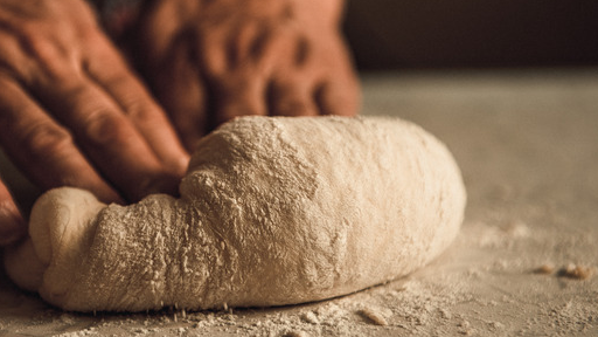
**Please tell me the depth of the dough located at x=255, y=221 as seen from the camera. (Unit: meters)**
Approximately 0.413 m

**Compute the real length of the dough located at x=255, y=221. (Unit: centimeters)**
Approximately 20.5 cm

